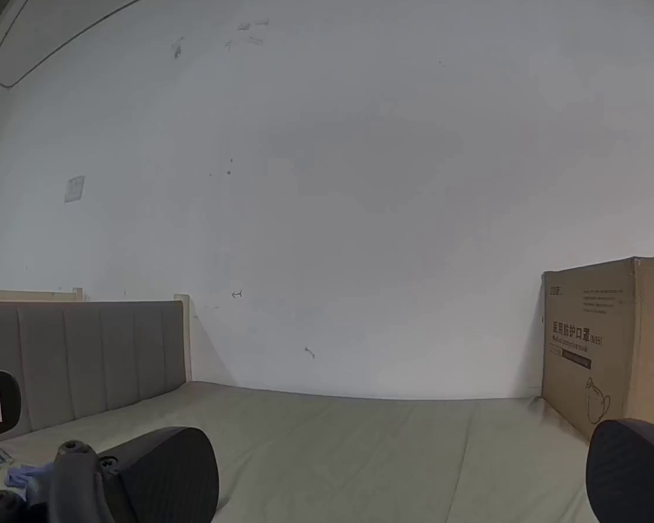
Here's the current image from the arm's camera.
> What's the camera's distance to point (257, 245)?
141.0 centimeters
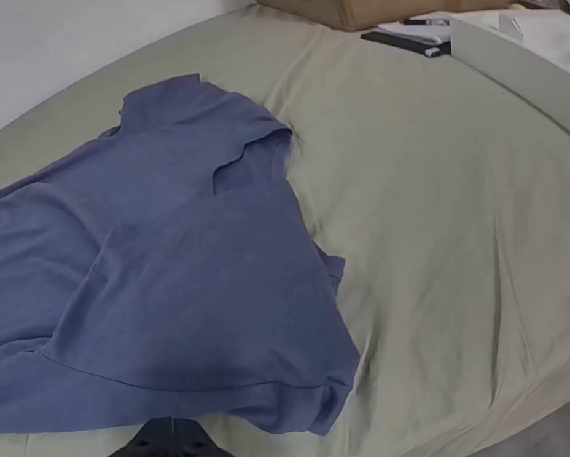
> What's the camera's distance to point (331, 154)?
34.3 centimeters
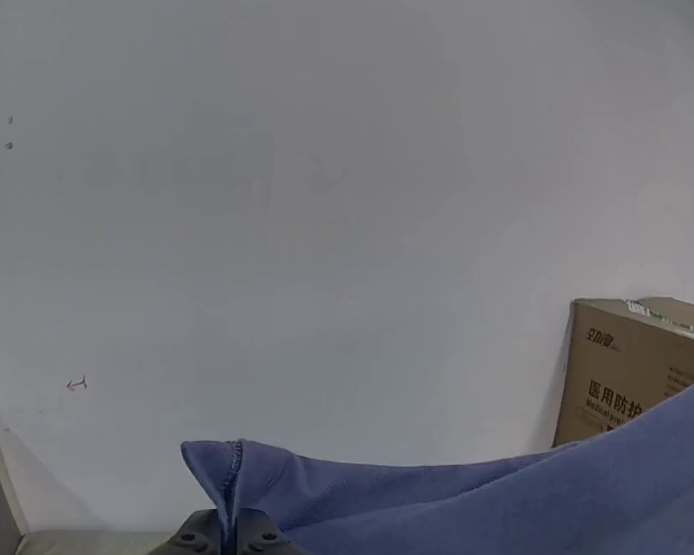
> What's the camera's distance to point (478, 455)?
98.0 centimeters
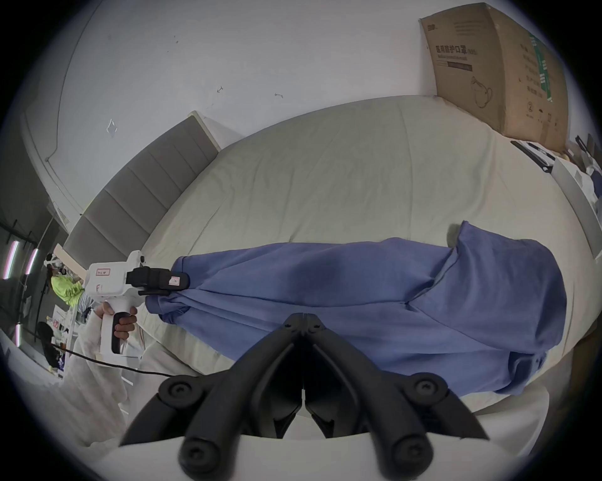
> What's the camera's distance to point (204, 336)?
22.4 centimeters
